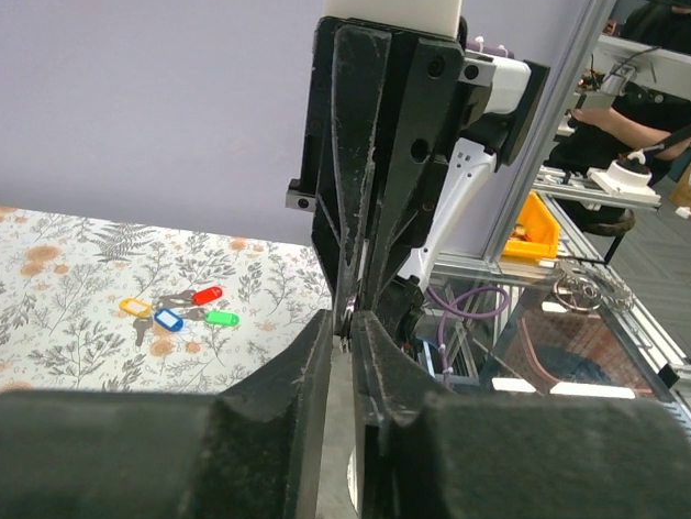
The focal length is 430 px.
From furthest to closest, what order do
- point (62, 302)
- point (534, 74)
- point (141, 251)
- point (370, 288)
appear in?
point (141, 251), point (62, 302), point (534, 74), point (370, 288)

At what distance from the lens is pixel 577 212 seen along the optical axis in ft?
4.504

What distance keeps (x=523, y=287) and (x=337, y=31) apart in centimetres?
75.7

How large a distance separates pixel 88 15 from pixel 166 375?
0.546 meters

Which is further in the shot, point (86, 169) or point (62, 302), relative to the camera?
point (86, 169)

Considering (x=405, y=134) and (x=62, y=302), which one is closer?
(x=405, y=134)

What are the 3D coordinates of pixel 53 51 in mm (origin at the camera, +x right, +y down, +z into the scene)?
(-456, -325, 669)

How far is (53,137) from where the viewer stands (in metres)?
0.747

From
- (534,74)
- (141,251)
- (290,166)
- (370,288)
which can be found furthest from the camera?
(290,166)

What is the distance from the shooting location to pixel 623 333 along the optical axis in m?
0.752

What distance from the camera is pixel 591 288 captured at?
822 mm

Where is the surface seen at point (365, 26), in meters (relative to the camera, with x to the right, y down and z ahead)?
(0.008, -0.094, 0.173)

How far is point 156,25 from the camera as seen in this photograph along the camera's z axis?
648mm

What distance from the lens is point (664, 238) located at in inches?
128.20

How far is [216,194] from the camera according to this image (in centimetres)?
80.6

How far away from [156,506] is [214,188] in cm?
81.9

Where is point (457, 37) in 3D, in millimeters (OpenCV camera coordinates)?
(50, -99, 191)

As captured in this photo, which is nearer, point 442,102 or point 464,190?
point 442,102

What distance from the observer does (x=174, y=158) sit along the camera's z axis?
0.769 m

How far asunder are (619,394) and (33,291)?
0.872m

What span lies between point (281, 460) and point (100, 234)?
80.6 cm

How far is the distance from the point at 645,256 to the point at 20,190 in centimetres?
345.3

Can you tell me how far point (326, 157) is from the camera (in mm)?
202
